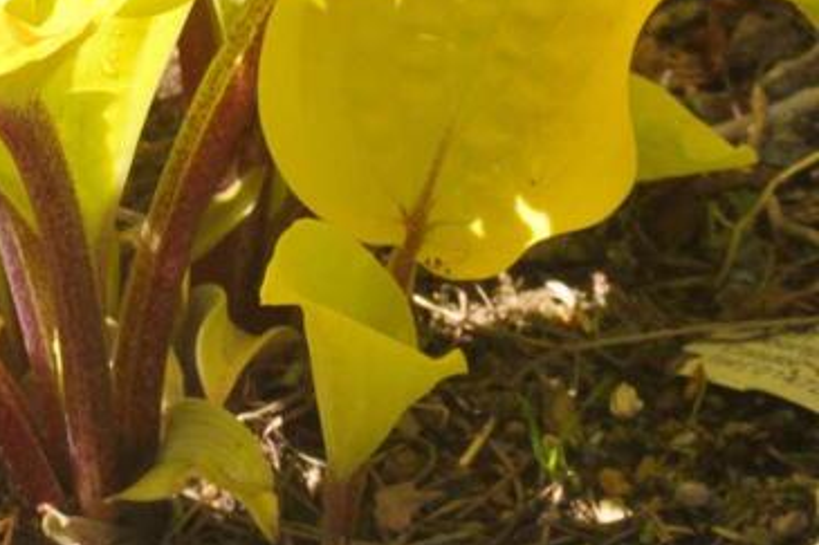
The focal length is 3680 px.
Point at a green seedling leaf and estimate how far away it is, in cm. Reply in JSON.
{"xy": [353, 339], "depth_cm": 76.0}
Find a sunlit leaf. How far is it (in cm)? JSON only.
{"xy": [485, 61], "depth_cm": 78.2}
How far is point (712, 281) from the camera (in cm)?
90.9
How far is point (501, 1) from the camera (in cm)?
77.7
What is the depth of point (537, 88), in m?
0.778
